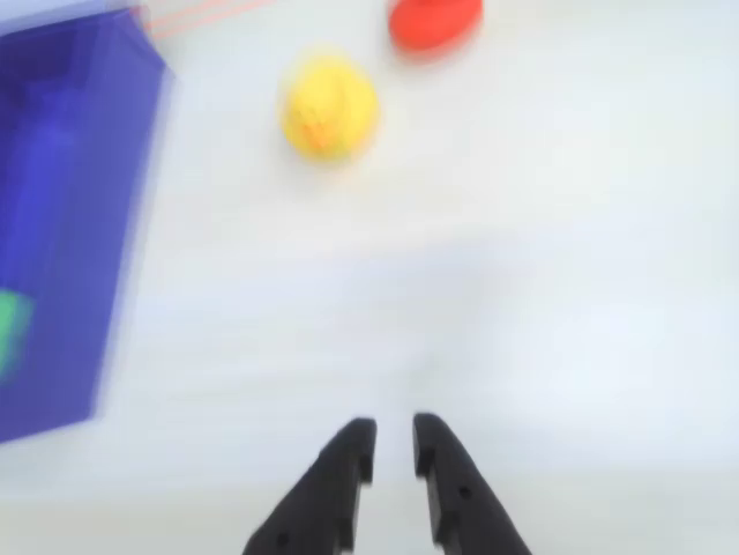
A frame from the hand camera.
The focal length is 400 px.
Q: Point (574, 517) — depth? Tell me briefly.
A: Point (574, 517) sits about 161mm away.
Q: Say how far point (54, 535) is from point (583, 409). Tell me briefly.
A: That's roughly 279mm.
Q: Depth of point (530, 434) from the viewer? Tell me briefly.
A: Estimated at 177mm.
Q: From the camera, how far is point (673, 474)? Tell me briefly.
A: That's 158mm.
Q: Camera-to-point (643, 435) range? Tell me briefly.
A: Around 166mm.
